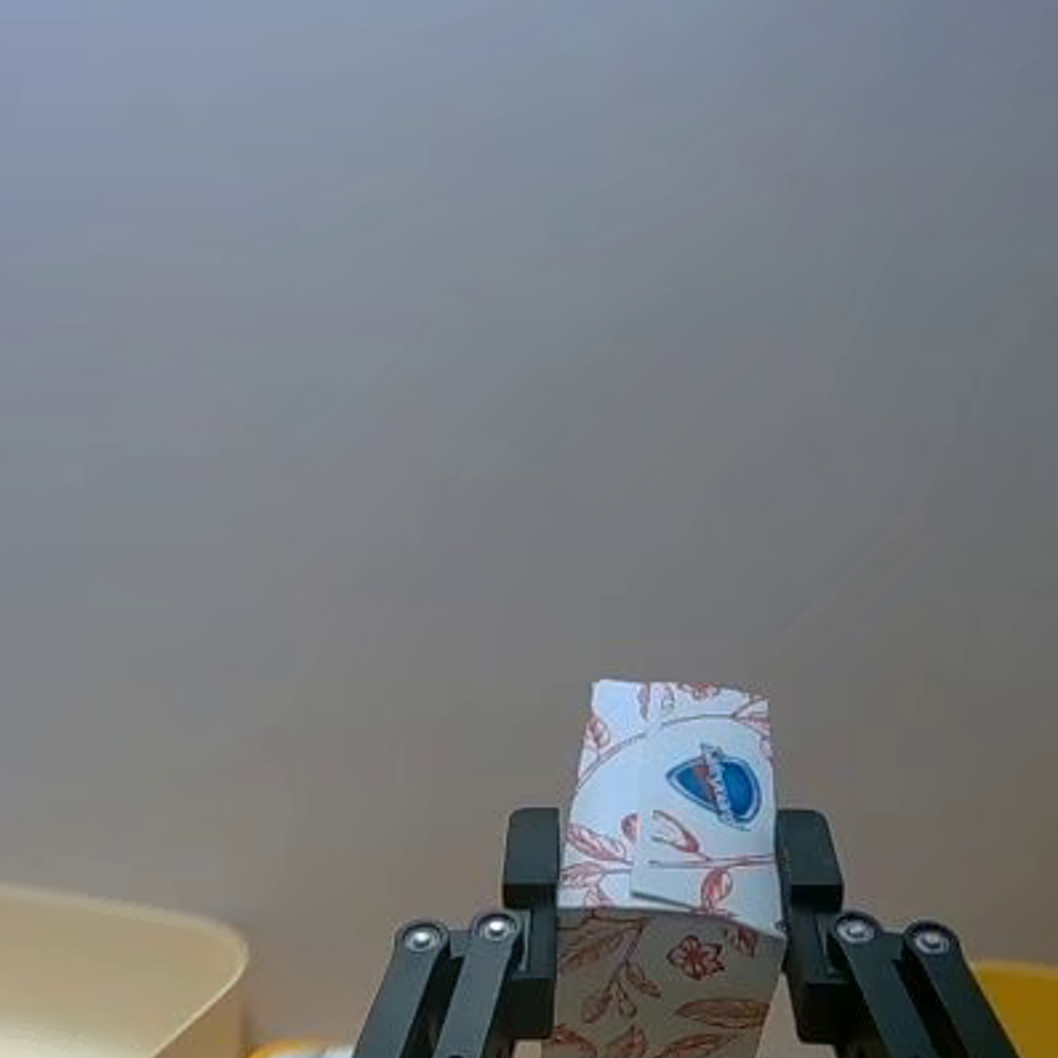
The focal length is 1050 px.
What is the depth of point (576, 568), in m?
0.41
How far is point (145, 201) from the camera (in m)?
0.43
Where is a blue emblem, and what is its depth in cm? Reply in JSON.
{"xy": [720, 784], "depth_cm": 17.4}
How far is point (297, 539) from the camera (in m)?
0.44
